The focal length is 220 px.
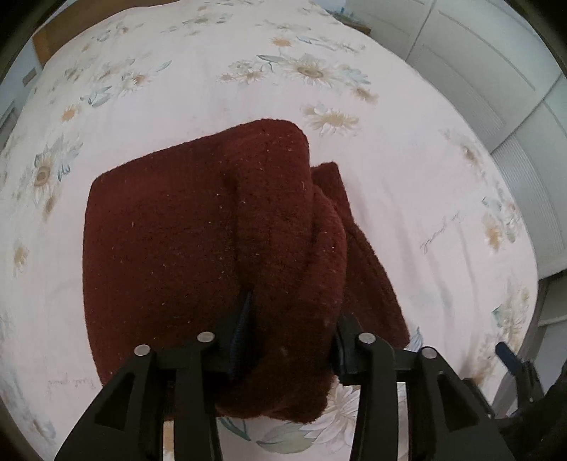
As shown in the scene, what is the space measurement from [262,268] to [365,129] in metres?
0.272

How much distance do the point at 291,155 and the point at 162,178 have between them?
0.099 m

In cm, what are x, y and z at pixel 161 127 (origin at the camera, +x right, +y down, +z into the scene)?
(-17.5, -15.7, 23.8)

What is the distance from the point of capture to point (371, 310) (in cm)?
15.6

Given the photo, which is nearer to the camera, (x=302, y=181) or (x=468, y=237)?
(x=302, y=181)

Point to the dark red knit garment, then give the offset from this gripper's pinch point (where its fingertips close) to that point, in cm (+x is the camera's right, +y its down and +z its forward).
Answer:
(198,248), offset (-5.3, -2.9, -0.7)

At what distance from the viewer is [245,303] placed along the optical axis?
0.322 feet

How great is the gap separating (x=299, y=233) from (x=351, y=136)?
0.219 m

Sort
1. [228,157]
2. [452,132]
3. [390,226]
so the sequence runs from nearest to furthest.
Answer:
[228,157]
[390,226]
[452,132]

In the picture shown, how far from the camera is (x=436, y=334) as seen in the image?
0.627ft

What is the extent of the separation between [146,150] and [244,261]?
0.750 ft

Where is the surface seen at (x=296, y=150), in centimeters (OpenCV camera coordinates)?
(0.7, -6.1, 14.0)

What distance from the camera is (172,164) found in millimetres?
150

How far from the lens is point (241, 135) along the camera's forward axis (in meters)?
0.151

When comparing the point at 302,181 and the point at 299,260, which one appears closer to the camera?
the point at 299,260

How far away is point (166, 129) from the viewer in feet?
0.777

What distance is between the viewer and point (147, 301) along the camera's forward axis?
11.0 cm

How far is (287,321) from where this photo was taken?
0.091 meters
